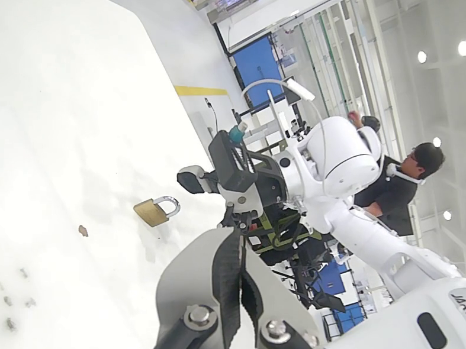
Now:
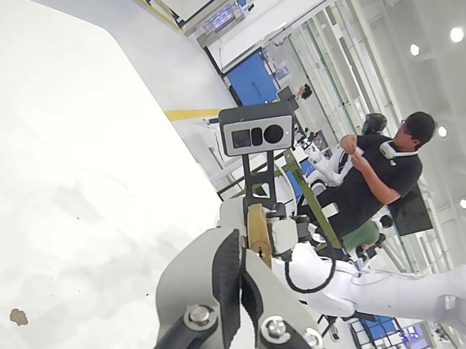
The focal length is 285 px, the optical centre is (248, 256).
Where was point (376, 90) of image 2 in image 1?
[379, 92]
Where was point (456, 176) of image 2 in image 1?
[443, 186]
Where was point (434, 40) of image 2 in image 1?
[442, 50]
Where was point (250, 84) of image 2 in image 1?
[255, 68]
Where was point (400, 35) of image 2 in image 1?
[410, 40]
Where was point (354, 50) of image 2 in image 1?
[362, 48]
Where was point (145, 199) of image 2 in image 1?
[156, 164]
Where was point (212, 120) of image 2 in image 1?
[212, 99]
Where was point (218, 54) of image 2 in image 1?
[227, 32]
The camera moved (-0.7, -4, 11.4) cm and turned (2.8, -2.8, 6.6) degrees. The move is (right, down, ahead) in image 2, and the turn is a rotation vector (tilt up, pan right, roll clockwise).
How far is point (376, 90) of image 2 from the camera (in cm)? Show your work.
In image 1: (379, 92)
Lens distortion: too large to triangulate
Depth by eye ≈ 510.2 cm
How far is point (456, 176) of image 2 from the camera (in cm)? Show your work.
In image 1: (443, 186)
Lens distortion: too large to triangulate
Depth by eye ≈ 511.2 cm
